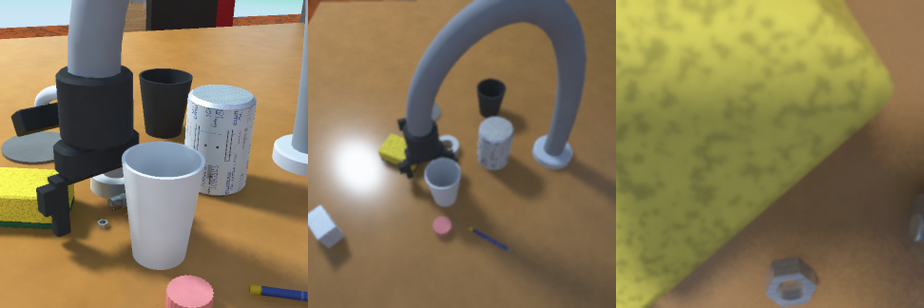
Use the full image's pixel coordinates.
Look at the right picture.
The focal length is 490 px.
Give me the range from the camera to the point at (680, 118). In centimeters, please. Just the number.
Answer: 4.6
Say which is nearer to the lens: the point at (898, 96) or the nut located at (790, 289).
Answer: point at (898, 96)
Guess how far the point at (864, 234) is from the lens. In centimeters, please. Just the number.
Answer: 10.5
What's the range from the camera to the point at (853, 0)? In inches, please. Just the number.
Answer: 3.1
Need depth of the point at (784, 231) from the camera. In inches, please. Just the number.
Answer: 4.1
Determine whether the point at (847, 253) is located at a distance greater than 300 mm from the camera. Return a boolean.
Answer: False
